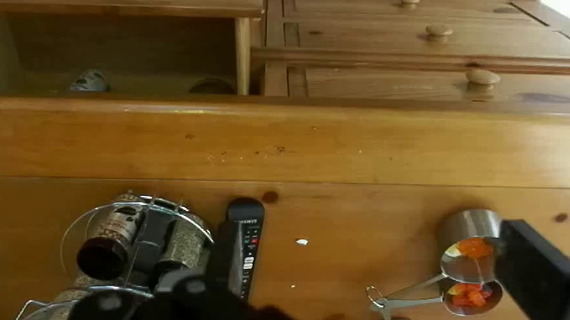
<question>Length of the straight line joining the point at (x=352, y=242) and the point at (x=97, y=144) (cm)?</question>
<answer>30.8 cm.</answer>
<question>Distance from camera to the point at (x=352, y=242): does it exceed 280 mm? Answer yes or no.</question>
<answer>Yes.</answer>
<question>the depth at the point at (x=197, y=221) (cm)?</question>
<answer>51.5 cm.</answer>
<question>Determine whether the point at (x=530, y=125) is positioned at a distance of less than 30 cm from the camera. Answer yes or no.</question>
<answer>No.</answer>
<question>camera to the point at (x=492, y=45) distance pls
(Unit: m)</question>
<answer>0.835 m.</answer>
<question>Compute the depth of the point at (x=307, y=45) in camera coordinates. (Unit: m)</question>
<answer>0.796 m.</answer>
